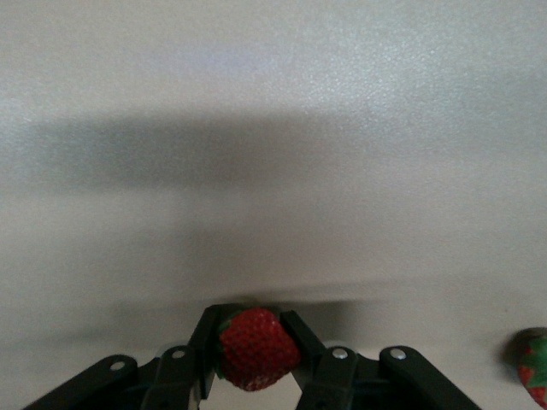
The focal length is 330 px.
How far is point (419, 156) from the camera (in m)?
0.133
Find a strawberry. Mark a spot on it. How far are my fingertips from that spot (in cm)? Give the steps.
Where the fingertips would meet: at (253, 326), depth ≈ 16.4 cm
Strawberry: at (259, 354), depth ≈ 12.6 cm
Ahead = object depth - fingertip depth = 12.6 - 16.4 = -3.8 cm
Right of the fingertips ≈ 0.5 cm
Down from the fingertips ≈ -0.3 cm
Distance = sqrt(ahead^2 + right^2 + down^2) = sqrt((-3.8)^2 + 0.5^2 + (-0.3)^2) = 3.8 cm
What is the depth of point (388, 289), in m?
0.149
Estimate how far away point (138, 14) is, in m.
0.121
